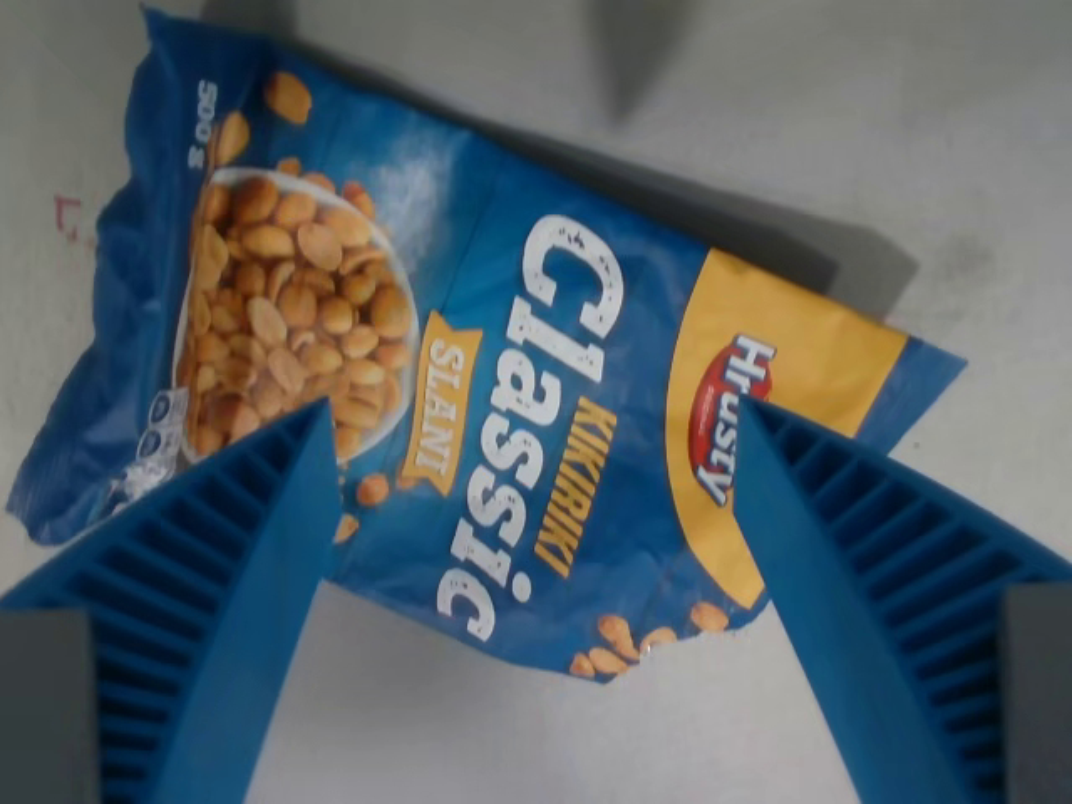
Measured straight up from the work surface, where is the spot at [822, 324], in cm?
Approx. 3.0 cm

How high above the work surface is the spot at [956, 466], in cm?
Approx. 0.0 cm

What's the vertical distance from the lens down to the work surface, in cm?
Approx. 27.7 cm

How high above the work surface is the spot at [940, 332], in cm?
Approx. 0.0 cm

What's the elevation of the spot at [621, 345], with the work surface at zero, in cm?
Approx. 2.0 cm

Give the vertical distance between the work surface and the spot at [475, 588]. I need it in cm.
Approx. 2.0 cm

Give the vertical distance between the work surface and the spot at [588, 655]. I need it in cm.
Approx. 2.8 cm

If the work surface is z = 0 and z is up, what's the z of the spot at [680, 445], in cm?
Approx. 2.5 cm

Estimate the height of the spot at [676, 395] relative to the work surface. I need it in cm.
Approx. 2.3 cm

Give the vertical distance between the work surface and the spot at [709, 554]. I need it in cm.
Approx. 3.3 cm

